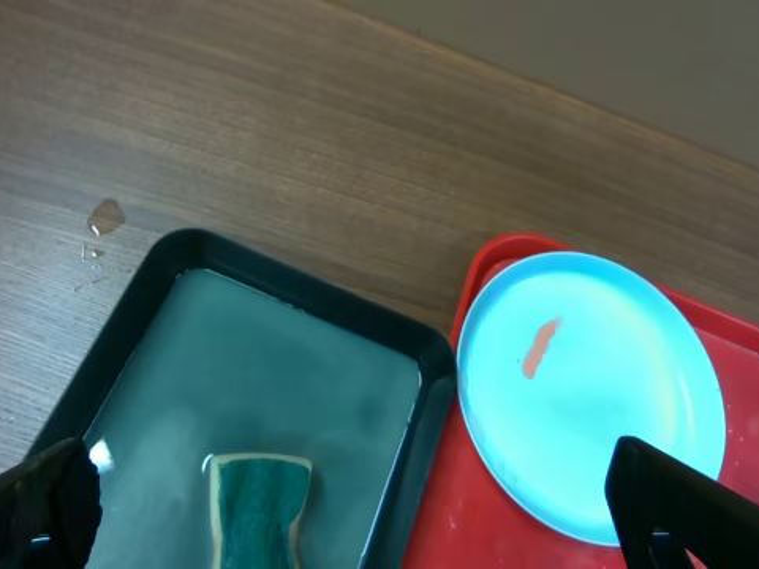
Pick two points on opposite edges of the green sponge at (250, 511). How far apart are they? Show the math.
Actual span ≈ 4.7 cm
Edges: (211, 511), (301, 511)
Apparent span = 301 - 211 = 90 px
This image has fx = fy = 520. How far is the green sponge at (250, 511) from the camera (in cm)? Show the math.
Depth = focal length · actual span / apparent span = 520 · 4.7 / 90 = 27.2 cm
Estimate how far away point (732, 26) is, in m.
0.366
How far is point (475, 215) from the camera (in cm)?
38.1
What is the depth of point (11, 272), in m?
0.306
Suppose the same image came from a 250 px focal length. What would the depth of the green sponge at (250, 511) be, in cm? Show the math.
Depth = focal length · actual span / apparent span = 250 · 4.7 / 90 = 13.1 cm
